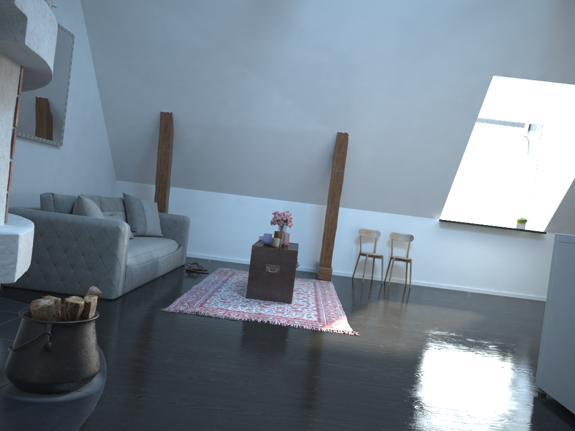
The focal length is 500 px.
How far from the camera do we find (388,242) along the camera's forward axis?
695 centimetres

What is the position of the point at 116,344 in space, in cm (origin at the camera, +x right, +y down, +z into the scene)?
(-96, 73, 280)

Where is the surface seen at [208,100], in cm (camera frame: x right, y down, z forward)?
(-96, -140, 605)

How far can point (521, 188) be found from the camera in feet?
73.0

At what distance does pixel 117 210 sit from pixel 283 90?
2.34 metres

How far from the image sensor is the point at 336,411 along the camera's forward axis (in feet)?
7.36

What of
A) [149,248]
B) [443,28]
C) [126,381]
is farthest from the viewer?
[443,28]

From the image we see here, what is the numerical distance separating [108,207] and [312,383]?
344 centimetres

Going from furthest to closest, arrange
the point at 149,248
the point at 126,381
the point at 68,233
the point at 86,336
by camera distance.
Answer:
the point at 149,248, the point at 68,233, the point at 126,381, the point at 86,336

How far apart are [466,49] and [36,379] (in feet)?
16.6

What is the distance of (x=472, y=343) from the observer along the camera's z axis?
3865 millimetres

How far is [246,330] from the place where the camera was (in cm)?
344

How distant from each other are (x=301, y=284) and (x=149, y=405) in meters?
3.73

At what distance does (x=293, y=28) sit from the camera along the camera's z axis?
5.37 metres

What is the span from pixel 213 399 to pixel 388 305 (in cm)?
319

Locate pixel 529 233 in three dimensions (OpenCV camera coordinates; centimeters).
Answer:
(335, 25, 690)

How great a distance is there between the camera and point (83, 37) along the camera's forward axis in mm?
5571

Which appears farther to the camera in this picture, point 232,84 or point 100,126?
point 100,126

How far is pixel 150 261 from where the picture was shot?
187 inches

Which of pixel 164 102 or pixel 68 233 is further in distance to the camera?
pixel 164 102

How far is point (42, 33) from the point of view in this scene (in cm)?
200

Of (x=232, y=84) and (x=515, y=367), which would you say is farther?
(x=232, y=84)

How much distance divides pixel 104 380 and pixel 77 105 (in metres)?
4.17
